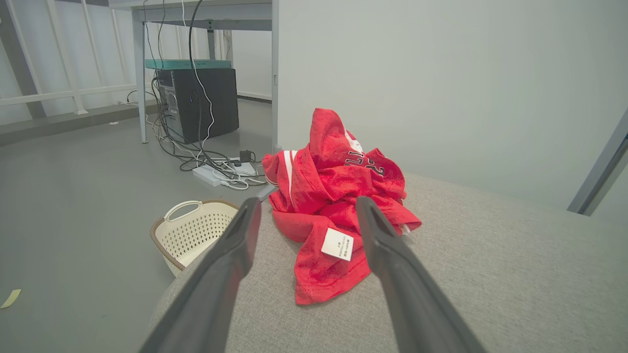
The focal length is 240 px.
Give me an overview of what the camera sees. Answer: A crumpled red cloth with a white tag lies on a light grey surface in front of the open gripper. A cream basket with a handle sits to the left, and further back a black computer tower stands on a grey floor under a table, with tangled cables and a power strip beside it. A plain pale panel fills much of the background on the right.
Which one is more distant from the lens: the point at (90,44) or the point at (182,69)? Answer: The point at (90,44) sits farther back.
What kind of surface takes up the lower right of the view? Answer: A light grey, fabric-like surface
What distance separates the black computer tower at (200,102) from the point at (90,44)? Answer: It's about 1.18 meters.
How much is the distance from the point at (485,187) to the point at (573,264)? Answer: Roughly 0.50 meters.
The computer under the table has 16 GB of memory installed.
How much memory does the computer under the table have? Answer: It has 16 GB of memory.
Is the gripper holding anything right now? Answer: No, the gripper's jaws are open and nothing is held between them.
